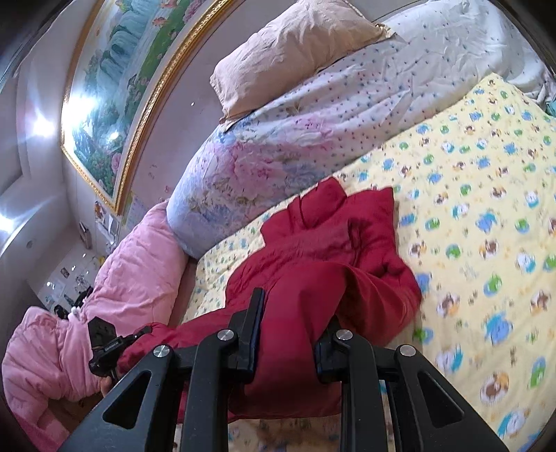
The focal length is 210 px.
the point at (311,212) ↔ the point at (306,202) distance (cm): 3.2
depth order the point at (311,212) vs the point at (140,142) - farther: point at (140,142)
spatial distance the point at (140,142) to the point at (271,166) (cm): 84.6
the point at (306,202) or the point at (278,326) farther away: point at (306,202)
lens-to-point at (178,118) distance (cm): 78.5
